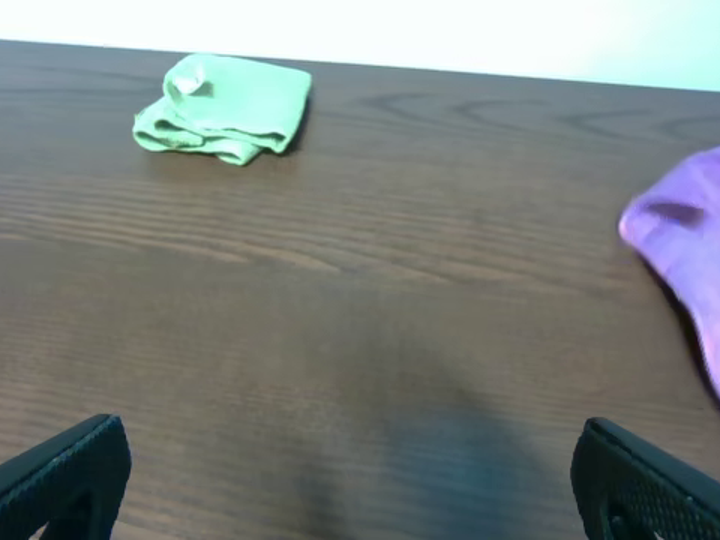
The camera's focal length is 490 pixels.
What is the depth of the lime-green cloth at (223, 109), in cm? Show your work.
Real size ≈ 11.9 cm
Opposite edges: (161, 99), (298, 121)
Size in the image = sqrt((298 - 161)^2 + (121 - 99)^2) = 139 px
Distance from the camera = focal length * real size / size in the image = 490 * 11.9 / 139 = 41.9 cm
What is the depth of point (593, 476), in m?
0.088
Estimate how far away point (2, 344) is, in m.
0.275
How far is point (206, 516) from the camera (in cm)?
21.3
